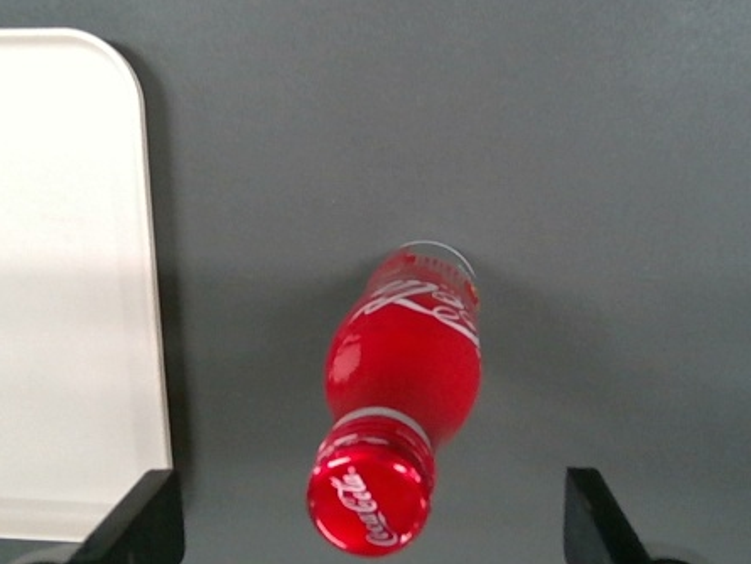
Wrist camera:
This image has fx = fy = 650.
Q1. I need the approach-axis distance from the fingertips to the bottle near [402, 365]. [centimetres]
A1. 3.3 centimetres

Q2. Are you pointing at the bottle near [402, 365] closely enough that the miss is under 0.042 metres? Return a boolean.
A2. true

